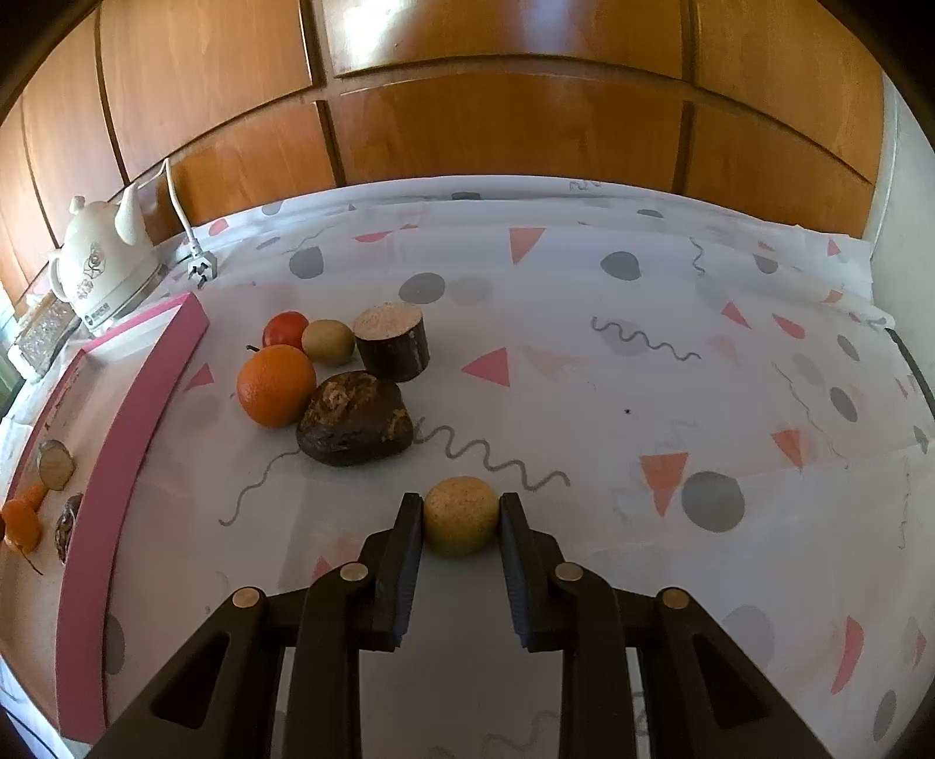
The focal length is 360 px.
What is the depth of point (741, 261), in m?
0.195
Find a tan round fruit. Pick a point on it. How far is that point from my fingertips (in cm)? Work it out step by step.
Where the fingertips would meet: pixel (462, 506), depth ≈ 12.9 cm
Tan round fruit: pixel (462, 509), depth ≈ 10.5 cm
Ahead = object depth - fingertip depth = 10.5 - 12.9 = -2.4 cm
Right of the fingertips ≈ 0.0 cm
Down from the fingertips ≈ -0.6 cm
Straight-line distance = sqrt(ahead^2 + right^2 + down^2) = sqrt((-2.4)^2 + 0.0^2 + (-0.6)^2) = 2.5 cm
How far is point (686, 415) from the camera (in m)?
0.144
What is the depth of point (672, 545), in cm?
10.8
